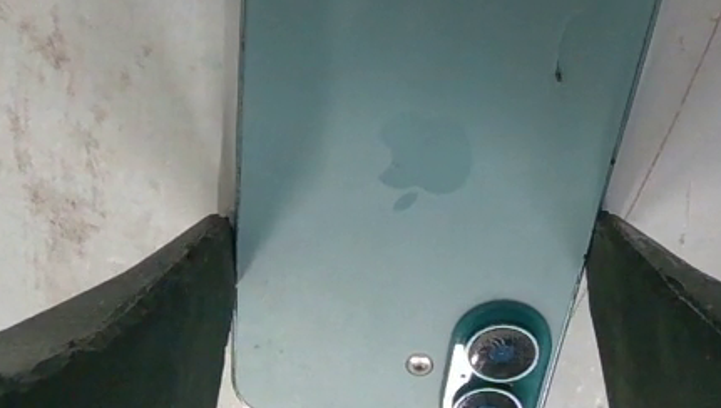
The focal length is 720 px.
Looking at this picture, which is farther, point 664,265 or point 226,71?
point 226,71

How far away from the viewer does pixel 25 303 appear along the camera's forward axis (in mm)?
170

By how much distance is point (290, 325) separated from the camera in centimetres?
15.8

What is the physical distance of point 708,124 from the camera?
0.134 metres

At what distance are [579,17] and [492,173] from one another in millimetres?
33

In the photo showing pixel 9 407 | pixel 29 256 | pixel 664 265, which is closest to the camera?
pixel 9 407

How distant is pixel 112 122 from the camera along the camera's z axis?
0.145m

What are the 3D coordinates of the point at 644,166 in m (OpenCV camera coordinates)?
(0.057, -0.007, 0.140)

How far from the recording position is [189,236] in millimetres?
135

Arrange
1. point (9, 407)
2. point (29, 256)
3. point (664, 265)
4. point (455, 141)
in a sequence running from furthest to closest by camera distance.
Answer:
point (29, 256)
point (455, 141)
point (664, 265)
point (9, 407)

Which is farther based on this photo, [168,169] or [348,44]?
[168,169]

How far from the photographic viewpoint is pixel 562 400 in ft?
0.567

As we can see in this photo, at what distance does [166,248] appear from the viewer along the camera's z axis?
12.9 centimetres

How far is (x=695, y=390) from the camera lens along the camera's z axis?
9.0 cm

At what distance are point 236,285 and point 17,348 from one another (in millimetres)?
65

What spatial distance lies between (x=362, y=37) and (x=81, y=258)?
0.082 m

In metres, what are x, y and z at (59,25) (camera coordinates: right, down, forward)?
(-0.056, -0.033, 0.136)

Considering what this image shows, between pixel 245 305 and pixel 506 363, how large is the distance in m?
0.057

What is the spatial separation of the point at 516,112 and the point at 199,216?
6.9 centimetres

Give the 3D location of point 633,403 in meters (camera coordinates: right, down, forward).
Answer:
(0.045, 0.033, 0.117)

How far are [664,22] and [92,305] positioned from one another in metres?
0.105

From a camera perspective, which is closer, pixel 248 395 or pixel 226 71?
pixel 226 71

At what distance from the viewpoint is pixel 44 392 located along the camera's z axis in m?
0.076
